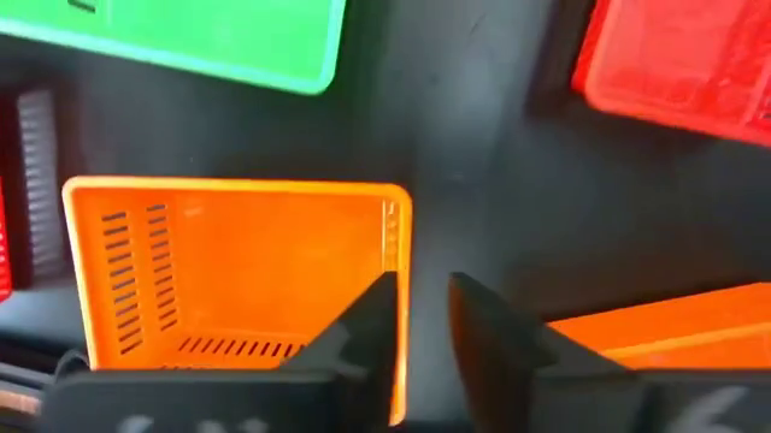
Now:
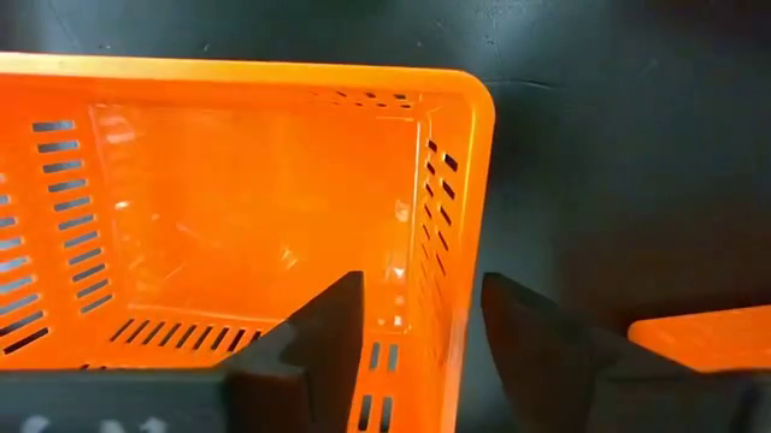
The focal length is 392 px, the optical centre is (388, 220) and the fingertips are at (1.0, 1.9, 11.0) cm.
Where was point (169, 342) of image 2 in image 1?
[219, 352]
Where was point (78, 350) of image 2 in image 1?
[159, 356]
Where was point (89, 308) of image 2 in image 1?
[165, 328]
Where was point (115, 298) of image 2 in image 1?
[179, 322]
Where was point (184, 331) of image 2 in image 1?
[228, 343]
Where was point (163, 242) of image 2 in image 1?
[214, 285]
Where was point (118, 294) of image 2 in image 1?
[182, 318]
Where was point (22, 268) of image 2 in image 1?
[133, 298]
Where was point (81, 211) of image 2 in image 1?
[166, 265]
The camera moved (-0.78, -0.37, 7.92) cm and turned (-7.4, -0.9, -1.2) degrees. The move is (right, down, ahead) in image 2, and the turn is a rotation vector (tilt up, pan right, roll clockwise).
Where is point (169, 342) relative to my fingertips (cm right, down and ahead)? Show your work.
Same point in image 1: (219, 352)
Lens distortion: small
Without the rotation = (219, 352) rotated by (7.4, 0.9, 1.2) degrees = (230, 294)
Shift in x = 230 - 169 = 61 px
Pixels from centre = 230 - 388 = -158 px
Depth = (focal length × move right - pixels from centre × move ahead) / shift = (392 × (-0.78) - (-158) × 7.92) / 61 = (-305.76 - (-1251.36)) / 61 = 945.6 / 61 = 15.5 cm
Right of the camera ≈ -8.8 cm
Down from the camera ≈ 4.9 cm
From the fingertips = (right, down, depth) - fingertips = (-8.8, 4.9, 15.5) - (1.0, 1.9, 11.0) = (-9.8, 3.0, 4.5) cm
Between the fingers? no
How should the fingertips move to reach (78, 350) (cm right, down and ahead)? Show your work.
Same point in image 1: (159, 356)
Lens distortion: small
Without the rotation = (159, 356) rotated by (7.4, 0.9, 1.2) degrees = (173, 296)
Shift in x = 173 - 78 = 95 px
Pixels from centre = 173 - 388 = -215 px
Depth = (focal length × move right - pixels from centre × move ahead) / shift = (392 × (-0.78) - (-215) × 7.92) / 95 = (-305.76 - (-1702.8)) / 95 = 1397.04 / 95 = 14.7 cm
Right of the camera ≈ -11.8 cm
Down from the camera ≈ 4.9 cm
From the fingertips = (right, down, depth) - fingertips = (-11.8, 4.9, 14.7) - (1.0, 1.9, 11.0) = (-12.8, 3.0, 3.7) cm
Between the fingers? no
